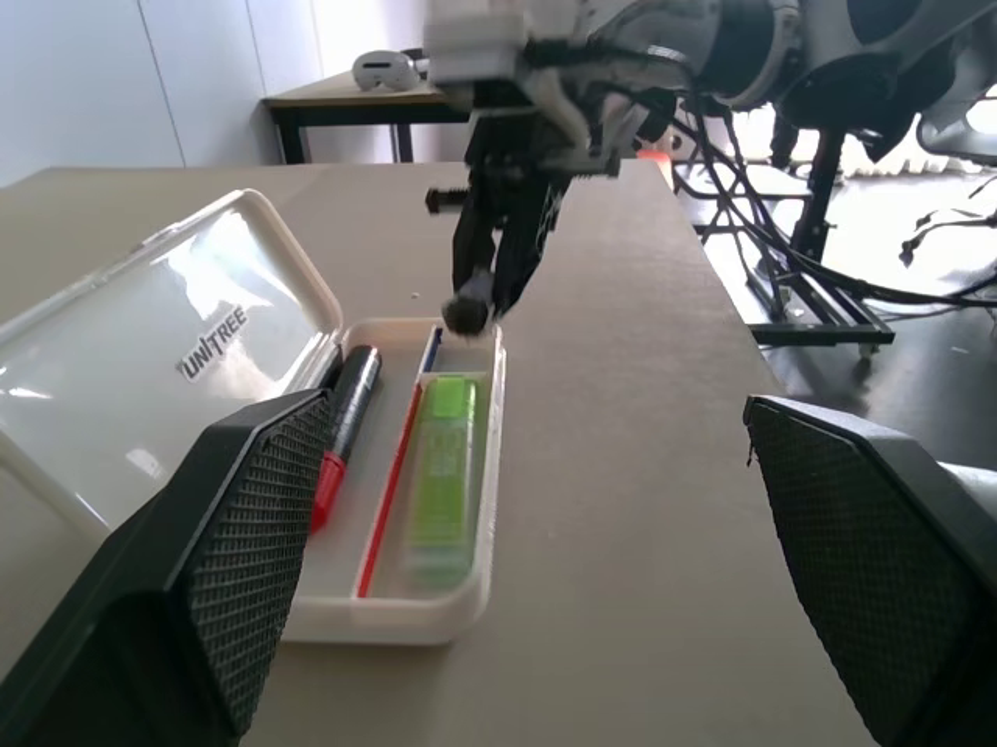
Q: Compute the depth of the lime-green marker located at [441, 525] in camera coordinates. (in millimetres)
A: 233mm.
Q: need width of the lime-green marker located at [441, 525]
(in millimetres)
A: 23mm.
